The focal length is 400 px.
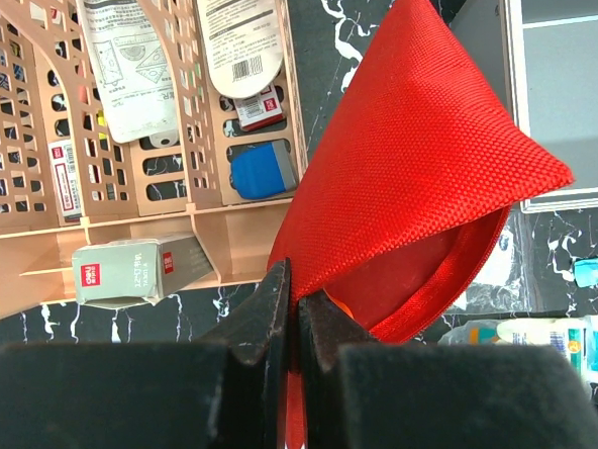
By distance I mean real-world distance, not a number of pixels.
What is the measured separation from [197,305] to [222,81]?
0.669ft

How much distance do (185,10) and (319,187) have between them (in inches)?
10.30

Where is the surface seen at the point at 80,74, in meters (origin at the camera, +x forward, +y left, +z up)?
(0.309, 0.173, 0.119)

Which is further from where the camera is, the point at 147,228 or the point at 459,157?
the point at 147,228

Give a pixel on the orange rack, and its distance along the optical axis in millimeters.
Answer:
[43,126], 367 millimeters

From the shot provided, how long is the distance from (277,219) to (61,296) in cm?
21.2

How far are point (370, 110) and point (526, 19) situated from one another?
29.2 cm

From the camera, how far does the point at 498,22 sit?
0.241 m

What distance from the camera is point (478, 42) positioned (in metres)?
0.276

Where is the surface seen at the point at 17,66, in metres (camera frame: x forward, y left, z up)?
(0.349, 0.253, 0.142)

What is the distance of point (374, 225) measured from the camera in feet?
0.361

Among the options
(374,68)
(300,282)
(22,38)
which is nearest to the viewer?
(300,282)

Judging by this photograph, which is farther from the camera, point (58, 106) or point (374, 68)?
point (58, 106)

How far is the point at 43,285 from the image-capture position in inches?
13.53

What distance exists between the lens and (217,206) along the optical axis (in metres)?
0.344

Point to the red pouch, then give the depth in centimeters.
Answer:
(407, 177), 10.9 centimeters

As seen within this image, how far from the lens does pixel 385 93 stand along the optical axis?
129 mm

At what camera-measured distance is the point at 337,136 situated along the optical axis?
5.62 inches

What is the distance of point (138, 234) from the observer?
34.8 centimetres
